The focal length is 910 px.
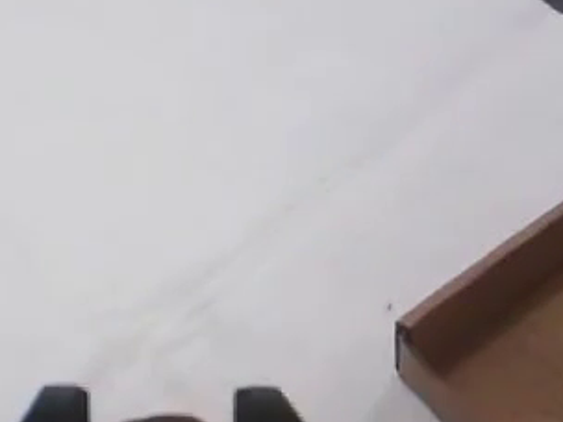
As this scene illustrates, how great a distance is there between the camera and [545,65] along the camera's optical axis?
0.491 metres

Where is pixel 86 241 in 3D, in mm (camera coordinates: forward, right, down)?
(444, -97, 15)

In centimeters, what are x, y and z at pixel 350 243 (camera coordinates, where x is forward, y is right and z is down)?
(43.2, 3.2, 1.5)

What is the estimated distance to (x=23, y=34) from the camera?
544 mm

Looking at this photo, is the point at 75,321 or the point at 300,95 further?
the point at 300,95

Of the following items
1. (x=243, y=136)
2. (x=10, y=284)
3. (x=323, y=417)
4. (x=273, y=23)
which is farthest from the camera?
(x=273, y=23)

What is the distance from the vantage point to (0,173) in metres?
0.477

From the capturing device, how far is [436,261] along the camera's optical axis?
42.2 cm

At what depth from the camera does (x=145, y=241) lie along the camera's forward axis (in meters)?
0.441

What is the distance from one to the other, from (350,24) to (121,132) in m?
0.145

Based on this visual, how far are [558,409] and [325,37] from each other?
0.242 meters

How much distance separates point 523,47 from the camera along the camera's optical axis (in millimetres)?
500

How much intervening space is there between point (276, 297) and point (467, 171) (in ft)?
0.374

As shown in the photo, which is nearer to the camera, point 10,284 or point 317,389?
point 317,389

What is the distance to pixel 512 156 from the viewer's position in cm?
45.6

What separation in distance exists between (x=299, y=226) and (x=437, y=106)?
10.2cm

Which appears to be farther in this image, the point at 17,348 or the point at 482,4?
the point at 482,4

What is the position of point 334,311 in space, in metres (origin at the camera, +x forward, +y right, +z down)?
(0.410, 0.023, 0.045)

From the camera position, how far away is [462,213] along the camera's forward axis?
17.23 inches

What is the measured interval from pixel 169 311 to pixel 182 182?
78 mm

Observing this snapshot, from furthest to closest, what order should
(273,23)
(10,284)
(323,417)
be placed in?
(273,23)
(10,284)
(323,417)

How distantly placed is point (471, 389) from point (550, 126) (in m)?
0.151

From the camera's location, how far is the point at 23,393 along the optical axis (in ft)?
1.295
